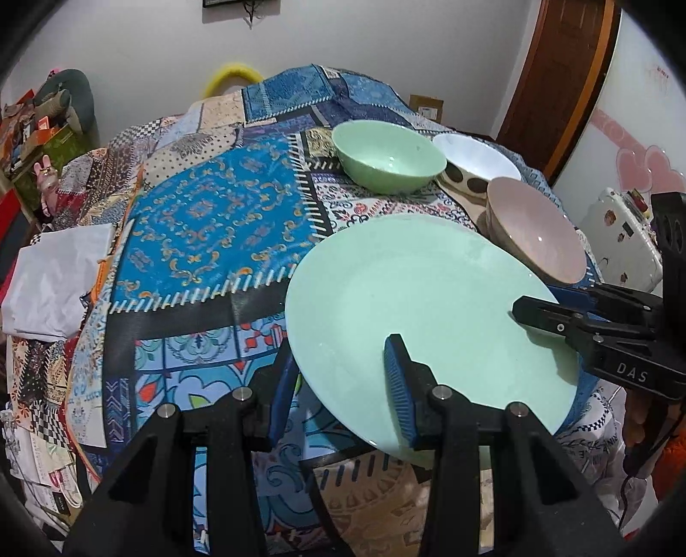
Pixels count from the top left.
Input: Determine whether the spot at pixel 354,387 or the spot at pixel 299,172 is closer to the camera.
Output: The spot at pixel 354,387, I think.
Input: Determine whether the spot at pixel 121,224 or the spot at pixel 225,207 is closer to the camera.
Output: The spot at pixel 225,207, I think.
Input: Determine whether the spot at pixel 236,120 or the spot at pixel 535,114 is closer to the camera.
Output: The spot at pixel 236,120, I think.
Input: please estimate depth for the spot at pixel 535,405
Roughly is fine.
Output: I'd estimate 108 millimeters.
